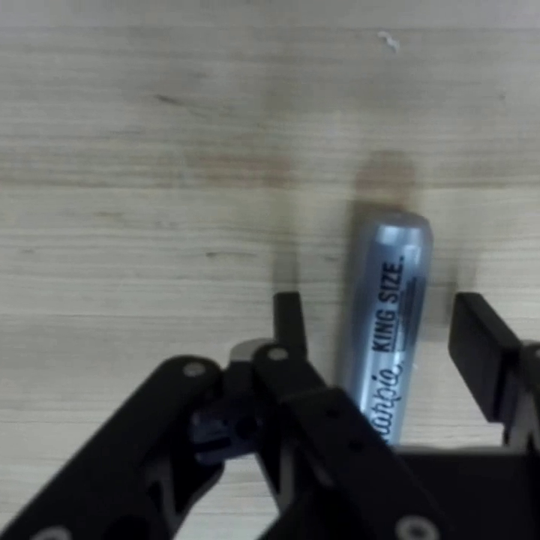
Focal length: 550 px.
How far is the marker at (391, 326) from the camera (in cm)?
15.8
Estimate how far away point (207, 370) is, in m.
0.117
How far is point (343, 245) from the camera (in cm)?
16.6
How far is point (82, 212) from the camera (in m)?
0.163
